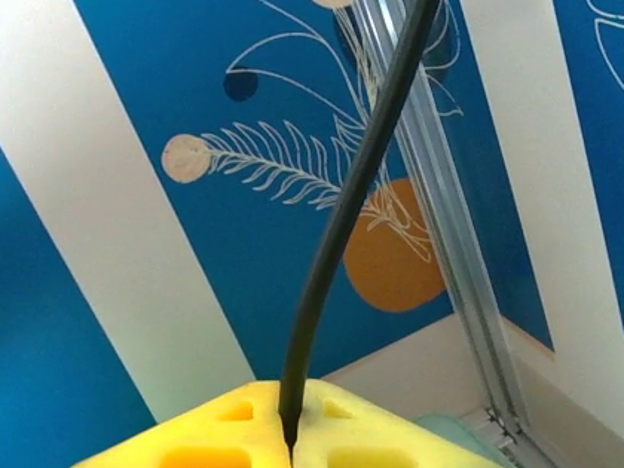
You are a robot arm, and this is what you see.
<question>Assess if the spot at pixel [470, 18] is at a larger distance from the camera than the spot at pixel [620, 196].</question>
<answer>Yes</answer>
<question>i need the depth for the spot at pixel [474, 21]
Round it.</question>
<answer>47 cm</answer>
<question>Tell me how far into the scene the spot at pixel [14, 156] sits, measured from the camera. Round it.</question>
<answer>55 cm</answer>
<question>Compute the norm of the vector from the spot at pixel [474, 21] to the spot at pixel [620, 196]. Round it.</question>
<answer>18 cm</answer>
